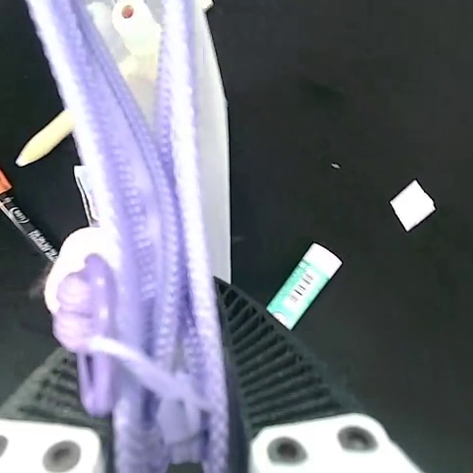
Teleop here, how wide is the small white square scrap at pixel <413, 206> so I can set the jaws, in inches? ~1.0 in
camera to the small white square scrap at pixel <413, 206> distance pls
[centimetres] ~29.0 cm
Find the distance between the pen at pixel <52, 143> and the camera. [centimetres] ~26.3 cm
